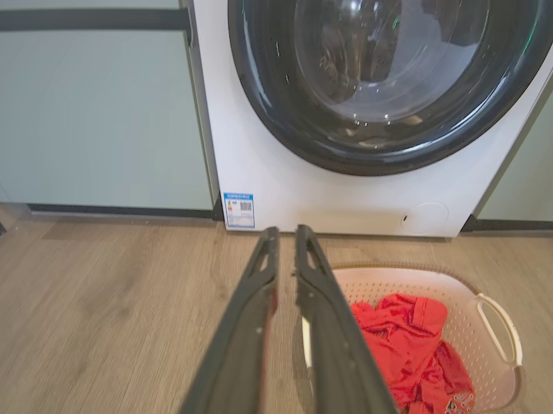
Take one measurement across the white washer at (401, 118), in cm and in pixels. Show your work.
Physical span ≈ 60.9 cm
Endpoints: (209, 118), (526, 118)
Span in the image = 526 - 209 = 317 px
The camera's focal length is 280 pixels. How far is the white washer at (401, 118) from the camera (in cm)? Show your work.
Depth = focal length · physical span / span in the image = 280 · 60.9 / 317 = 53.8 cm
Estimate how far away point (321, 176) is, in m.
0.61
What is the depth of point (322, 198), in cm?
65.3
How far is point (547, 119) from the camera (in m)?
0.55
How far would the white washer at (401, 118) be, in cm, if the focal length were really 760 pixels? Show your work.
Depth = focal length · physical span / span in the image = 760 · 60.9 / 317 = 146.0 cm
